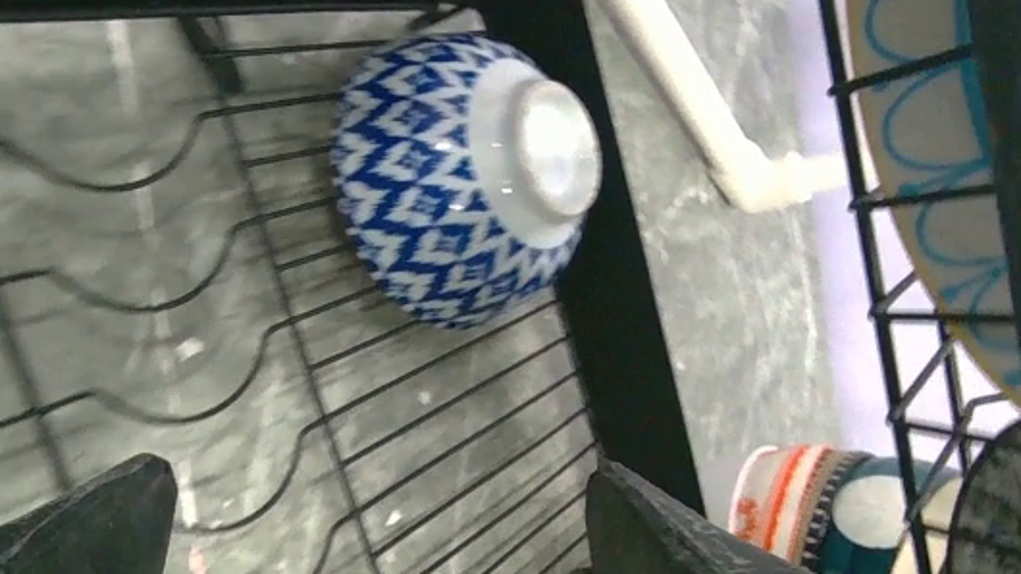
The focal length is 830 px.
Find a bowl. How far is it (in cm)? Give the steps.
Pixel: (465, 143)
Opposite edges: (395, 44), (533, 291)
Apparent span = √((533 - 395)² + (291 - 44)²) = 283 px
Actual span ≈ 10.2 cm
Depth = focal length × actual span / apparent span = 830 × 10.2 / 283 = 29.9 cm
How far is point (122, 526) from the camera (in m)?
0.126
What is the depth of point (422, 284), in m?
0.302
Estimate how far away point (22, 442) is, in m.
0.240
